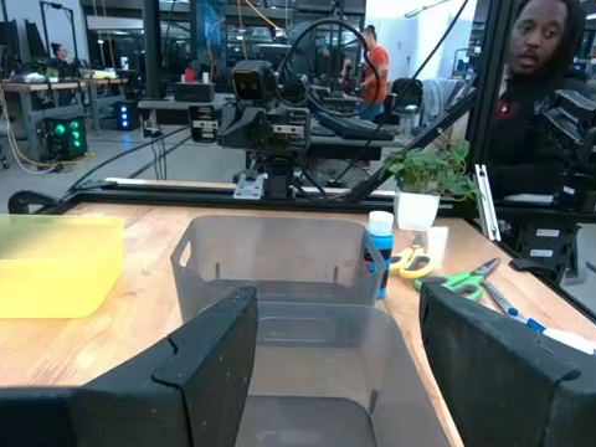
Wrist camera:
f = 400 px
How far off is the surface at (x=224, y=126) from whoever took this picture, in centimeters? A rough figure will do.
I'd estimate 53 centimeters.
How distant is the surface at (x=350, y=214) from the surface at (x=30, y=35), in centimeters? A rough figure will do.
411 centimeters
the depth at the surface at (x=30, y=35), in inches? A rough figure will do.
Estimated at 141 inches.
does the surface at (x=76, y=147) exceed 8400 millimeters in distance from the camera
No.
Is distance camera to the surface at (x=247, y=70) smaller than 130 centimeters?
Yes.
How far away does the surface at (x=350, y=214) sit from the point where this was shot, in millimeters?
Depth: 759 millimeters.
